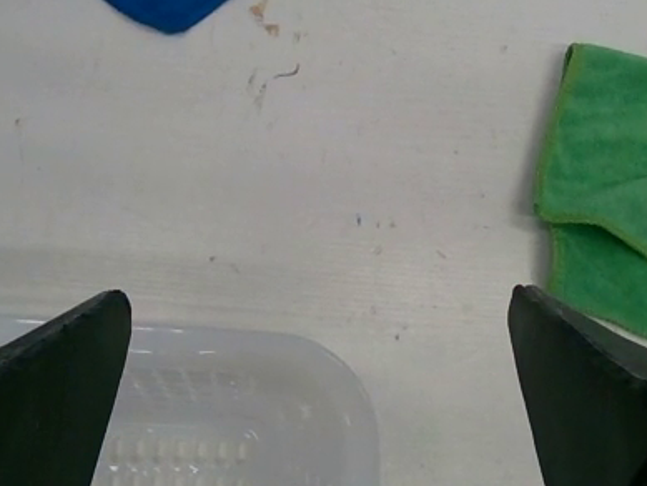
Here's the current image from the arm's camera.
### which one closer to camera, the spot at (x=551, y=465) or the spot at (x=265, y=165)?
the spot at (x=551, y=465)

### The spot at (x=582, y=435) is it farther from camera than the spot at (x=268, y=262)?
no

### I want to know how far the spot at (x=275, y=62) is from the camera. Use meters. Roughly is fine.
0.35 metres

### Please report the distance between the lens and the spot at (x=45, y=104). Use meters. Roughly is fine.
0.34 metres

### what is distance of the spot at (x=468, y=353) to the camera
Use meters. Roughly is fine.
0.33 metres

